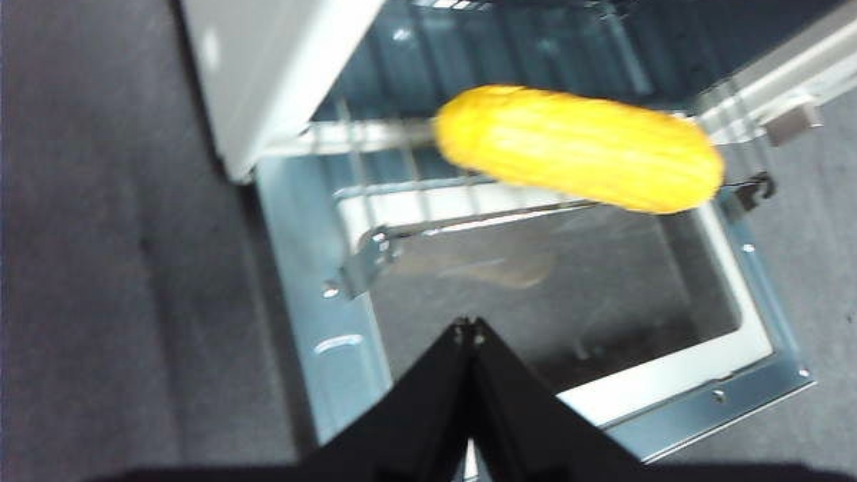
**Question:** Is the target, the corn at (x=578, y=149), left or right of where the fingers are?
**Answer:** right

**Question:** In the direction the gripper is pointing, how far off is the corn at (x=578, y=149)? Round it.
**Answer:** Approx. 15 cm.

